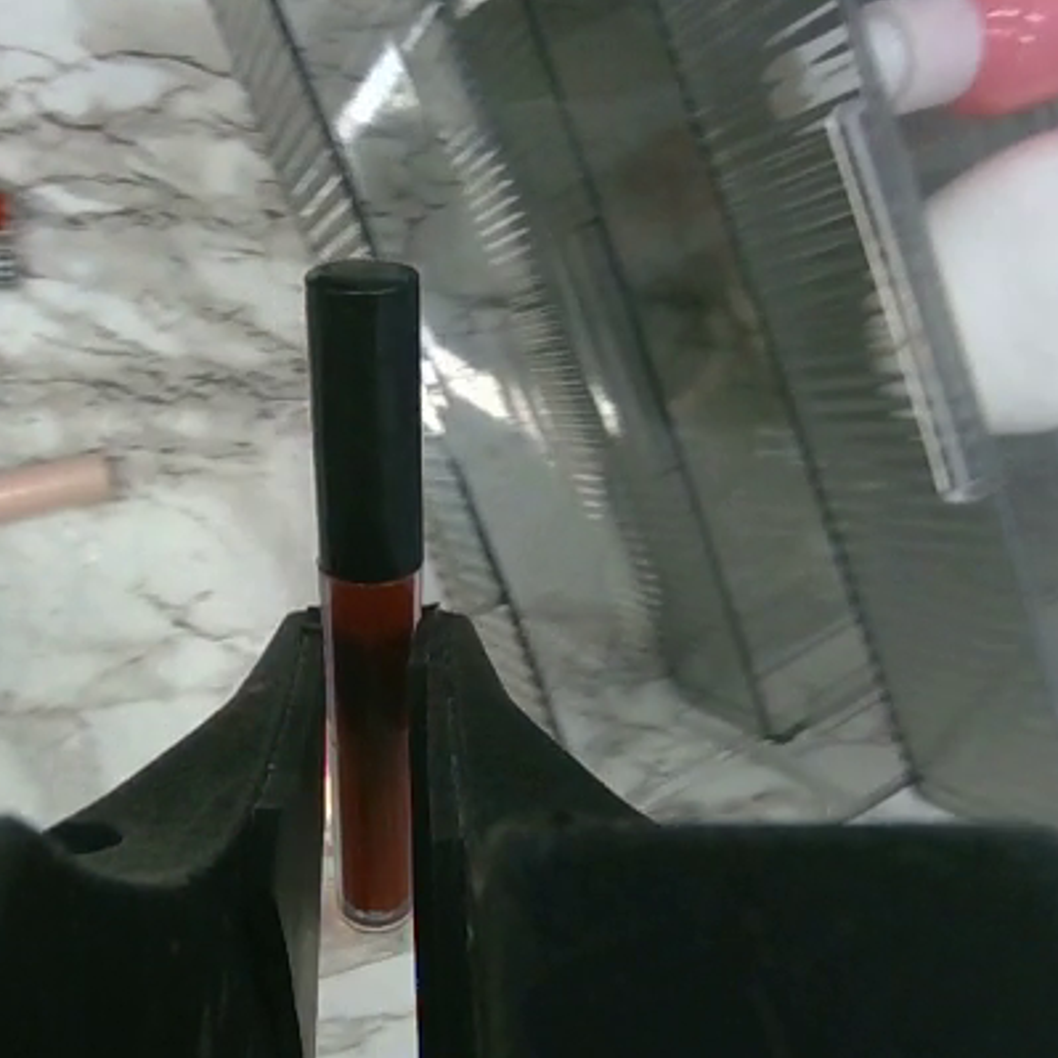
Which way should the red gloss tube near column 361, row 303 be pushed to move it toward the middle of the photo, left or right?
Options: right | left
right
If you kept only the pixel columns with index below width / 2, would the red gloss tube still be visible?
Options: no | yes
yes
